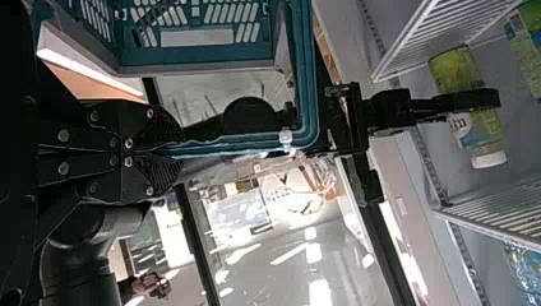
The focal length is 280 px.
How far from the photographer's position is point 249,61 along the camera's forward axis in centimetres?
39.9

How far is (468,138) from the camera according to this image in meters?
0.436

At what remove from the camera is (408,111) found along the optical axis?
0.364m

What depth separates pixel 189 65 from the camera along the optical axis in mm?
383

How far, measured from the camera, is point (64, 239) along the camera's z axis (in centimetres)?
32.6

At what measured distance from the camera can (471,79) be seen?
43.4cm

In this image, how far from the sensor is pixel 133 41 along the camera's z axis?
36.5 cm

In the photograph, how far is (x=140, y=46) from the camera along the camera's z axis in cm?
36.9

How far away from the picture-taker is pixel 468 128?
0.433 metres
